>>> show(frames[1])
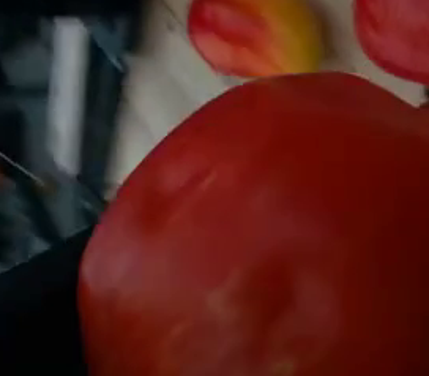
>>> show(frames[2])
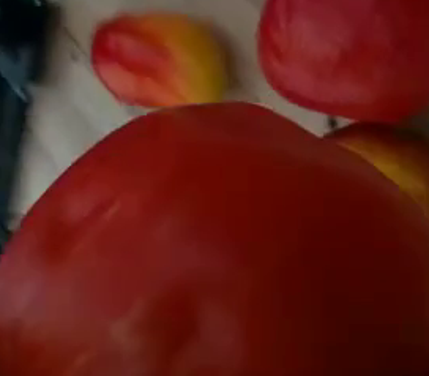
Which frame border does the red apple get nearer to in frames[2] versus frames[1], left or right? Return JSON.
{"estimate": "left"}
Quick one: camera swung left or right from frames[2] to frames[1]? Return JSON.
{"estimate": "left"}
